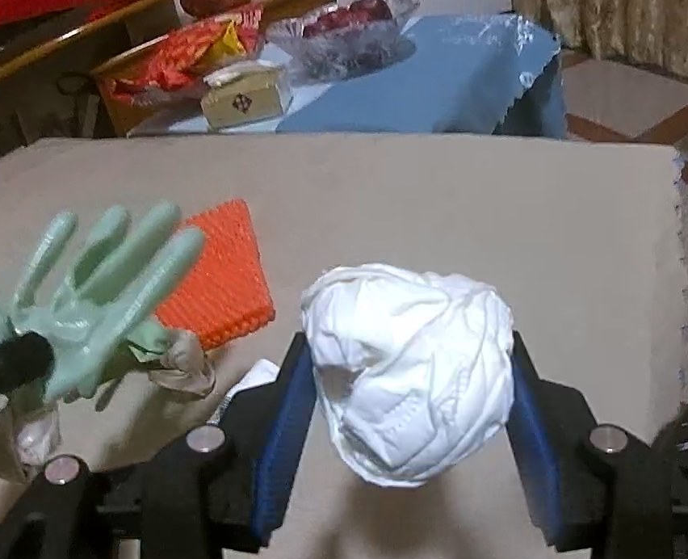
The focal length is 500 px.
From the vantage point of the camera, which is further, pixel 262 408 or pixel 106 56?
pixel 106 56

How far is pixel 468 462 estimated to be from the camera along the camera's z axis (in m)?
0.243

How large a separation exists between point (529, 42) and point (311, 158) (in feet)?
1.968

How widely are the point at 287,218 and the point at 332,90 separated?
33.9cm

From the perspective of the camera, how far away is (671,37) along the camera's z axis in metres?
1.543

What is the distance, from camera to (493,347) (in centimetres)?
10.3

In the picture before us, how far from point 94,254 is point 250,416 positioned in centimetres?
15.6

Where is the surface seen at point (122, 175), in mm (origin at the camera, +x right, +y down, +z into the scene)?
(-326, -141, 659)

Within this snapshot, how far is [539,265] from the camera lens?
336 millimetres

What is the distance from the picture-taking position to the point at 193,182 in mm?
575

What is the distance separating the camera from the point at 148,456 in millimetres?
292

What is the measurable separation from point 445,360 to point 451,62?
28.26 inches

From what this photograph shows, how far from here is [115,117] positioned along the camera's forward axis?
1.294 meters

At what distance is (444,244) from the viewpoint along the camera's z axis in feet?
1.240

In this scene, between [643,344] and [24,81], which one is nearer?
[643,344]

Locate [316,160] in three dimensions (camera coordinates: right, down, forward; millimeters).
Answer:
(-31, -130, 534)

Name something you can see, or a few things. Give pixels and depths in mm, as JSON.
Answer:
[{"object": "crumpled white wad", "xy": [409, 367], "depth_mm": 99}]

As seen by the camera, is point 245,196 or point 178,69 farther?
point 178,69
